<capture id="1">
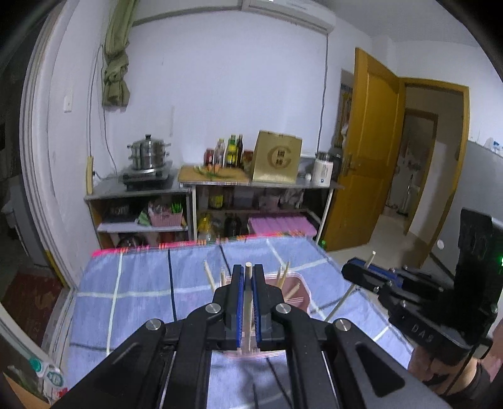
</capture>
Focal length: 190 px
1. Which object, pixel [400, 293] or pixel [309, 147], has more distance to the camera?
pixel [309, 147]
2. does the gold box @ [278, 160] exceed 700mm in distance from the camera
yes
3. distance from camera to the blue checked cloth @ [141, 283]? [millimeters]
431mm
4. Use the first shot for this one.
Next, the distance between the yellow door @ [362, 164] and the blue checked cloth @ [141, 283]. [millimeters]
1729mm
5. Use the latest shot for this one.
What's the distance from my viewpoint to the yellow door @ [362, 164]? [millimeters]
1421mm
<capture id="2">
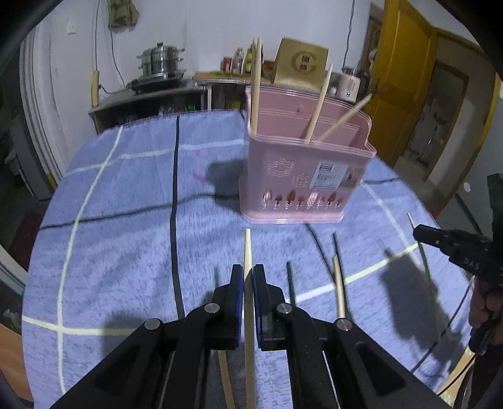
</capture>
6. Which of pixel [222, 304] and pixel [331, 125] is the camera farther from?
pixel [331, 125]
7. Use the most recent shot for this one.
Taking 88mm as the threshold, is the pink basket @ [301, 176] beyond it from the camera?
yes
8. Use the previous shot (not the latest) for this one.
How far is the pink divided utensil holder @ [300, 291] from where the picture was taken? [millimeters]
324mm
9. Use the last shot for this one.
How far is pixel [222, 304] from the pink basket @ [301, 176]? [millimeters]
155mm
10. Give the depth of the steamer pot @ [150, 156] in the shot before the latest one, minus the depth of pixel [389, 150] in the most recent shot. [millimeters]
-396mm
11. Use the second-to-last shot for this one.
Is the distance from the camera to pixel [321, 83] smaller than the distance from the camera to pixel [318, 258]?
no
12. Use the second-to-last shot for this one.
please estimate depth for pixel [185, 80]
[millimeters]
1135mm
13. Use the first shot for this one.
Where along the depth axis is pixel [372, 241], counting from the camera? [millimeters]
2094mm
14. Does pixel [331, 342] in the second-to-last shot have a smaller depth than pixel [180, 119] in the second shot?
yes
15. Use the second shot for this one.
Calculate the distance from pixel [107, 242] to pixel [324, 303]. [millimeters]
257mm
